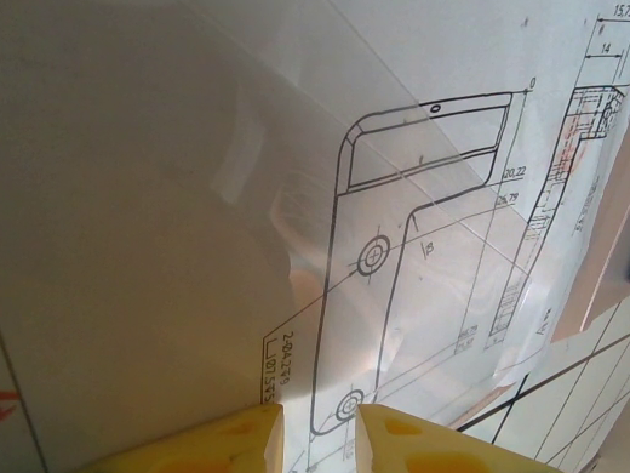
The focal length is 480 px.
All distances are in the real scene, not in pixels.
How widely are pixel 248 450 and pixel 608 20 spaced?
0.118 m

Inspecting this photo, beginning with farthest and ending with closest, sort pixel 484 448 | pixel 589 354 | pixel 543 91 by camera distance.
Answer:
pixel 589 354, pixel 543 91, pixel 484 448

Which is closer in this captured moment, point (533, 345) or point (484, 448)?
point (484, 448)

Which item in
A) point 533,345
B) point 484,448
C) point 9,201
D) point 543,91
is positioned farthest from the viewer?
point 533,345

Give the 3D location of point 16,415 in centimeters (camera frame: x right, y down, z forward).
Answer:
(-3.7, 2.2, 5.7)

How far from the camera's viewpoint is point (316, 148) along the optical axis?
7.0cm

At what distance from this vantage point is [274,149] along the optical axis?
65 millimetres

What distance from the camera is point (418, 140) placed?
0.276 feet

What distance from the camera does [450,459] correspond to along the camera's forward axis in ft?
0.228

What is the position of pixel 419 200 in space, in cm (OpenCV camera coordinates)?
(2.0, -0.7, 9.2)

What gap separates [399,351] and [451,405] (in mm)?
52

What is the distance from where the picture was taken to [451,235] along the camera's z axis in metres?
0.105

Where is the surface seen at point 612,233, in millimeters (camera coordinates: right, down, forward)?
(113, -1, 182)

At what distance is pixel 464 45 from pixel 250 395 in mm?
71

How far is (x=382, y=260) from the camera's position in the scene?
0.092 meters

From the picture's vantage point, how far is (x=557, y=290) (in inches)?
6.69

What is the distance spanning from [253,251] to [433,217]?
0.141 feet

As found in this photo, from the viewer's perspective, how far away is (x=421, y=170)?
3.47 inches

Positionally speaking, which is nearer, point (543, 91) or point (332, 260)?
point (332, 260)

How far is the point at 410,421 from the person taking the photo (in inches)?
3.15

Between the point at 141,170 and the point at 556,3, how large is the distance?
0.286 feet

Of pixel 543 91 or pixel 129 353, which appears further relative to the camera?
pixel 543 91
